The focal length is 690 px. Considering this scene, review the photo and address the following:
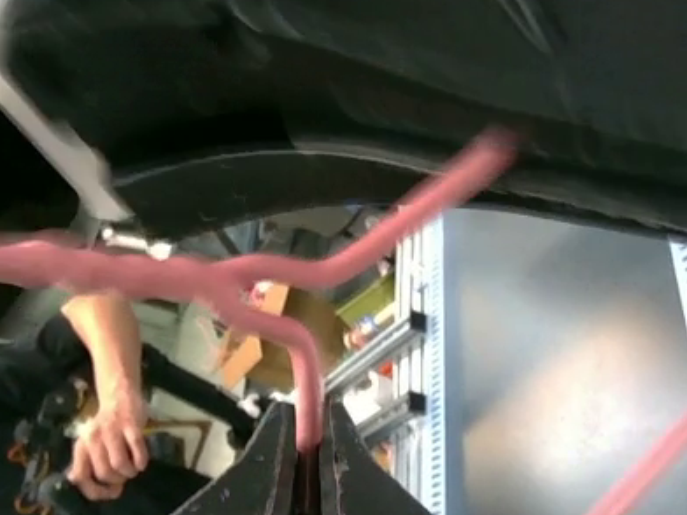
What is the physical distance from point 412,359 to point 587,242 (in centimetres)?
31.5

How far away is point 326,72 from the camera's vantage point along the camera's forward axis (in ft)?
0.34

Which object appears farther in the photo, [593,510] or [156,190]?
[593,510]

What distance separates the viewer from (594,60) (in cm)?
8.9

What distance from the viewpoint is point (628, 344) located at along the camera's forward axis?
0.60 m

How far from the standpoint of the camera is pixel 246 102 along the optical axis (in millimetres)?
114

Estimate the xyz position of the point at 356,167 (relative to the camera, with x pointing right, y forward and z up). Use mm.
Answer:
(2, 118, 15)

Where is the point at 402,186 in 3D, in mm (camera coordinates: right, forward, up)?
(10, 118, 12)

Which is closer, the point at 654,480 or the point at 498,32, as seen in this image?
the point at 498,32

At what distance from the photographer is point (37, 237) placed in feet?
0.50

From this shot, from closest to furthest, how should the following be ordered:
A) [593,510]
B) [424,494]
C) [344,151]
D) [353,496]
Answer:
[353,496] < [344,151] < [593,510] < [424,494]

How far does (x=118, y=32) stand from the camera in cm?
10.9

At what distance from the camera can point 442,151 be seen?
10.2cm

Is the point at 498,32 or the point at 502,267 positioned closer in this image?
the point at 498,32

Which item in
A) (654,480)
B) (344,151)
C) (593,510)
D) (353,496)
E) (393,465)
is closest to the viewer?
(353,496)

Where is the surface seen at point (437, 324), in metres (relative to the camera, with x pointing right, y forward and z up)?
(0.123, 0.902, -0.090)

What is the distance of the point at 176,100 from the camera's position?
0.384 ft

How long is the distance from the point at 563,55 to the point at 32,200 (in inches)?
4.62

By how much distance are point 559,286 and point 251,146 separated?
2.103ft

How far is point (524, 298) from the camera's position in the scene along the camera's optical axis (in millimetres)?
762

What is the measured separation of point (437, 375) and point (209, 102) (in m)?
0.78

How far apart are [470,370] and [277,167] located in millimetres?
722
